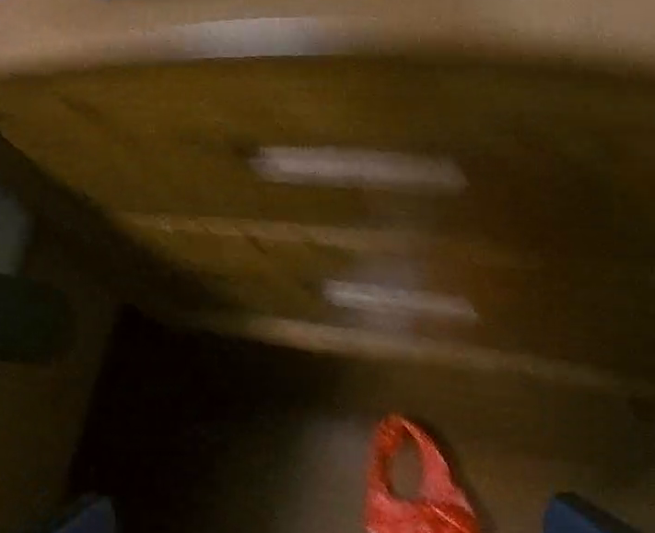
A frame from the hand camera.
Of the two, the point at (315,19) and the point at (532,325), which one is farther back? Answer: point at (532,325)
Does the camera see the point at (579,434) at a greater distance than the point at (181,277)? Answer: yes
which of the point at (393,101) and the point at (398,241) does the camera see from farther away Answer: point at (398,241)
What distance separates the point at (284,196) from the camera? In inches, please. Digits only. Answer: 15.1
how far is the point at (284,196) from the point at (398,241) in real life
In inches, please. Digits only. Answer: 2.8
